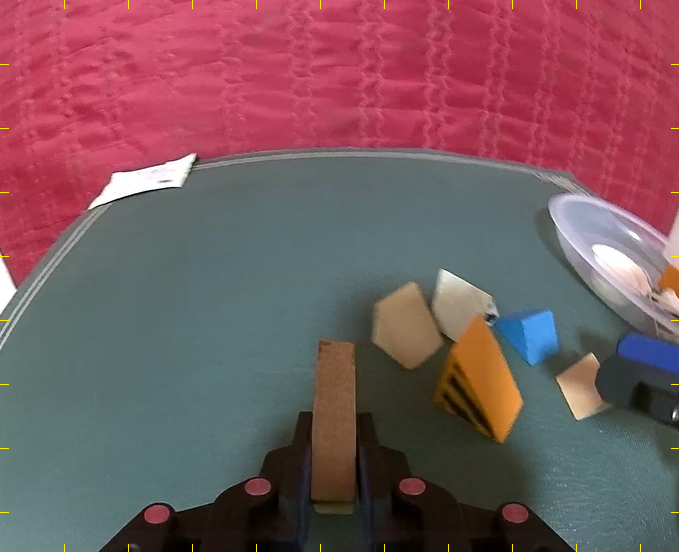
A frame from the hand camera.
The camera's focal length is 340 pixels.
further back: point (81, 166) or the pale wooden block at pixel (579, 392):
point (81, 166)
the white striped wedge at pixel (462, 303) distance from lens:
6.4 in
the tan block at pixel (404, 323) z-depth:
6.5 in
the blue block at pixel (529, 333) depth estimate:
6.5 in
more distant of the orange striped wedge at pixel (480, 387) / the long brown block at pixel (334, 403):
the orange striped wedge
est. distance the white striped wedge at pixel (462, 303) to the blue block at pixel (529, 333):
1.8 in
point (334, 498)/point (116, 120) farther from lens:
point (116, 120)
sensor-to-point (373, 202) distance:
12.6 in
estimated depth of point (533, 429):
5.1 in
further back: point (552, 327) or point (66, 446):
point (552, 327)
